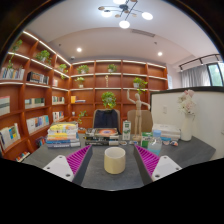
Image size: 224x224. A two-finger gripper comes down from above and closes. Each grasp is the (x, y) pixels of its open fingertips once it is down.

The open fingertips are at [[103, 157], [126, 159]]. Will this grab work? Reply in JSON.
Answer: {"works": true}

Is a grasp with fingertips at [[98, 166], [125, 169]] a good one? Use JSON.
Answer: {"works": false, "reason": "misses"}

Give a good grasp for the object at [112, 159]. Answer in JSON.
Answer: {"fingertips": [[103, 158], [126, 158]]}

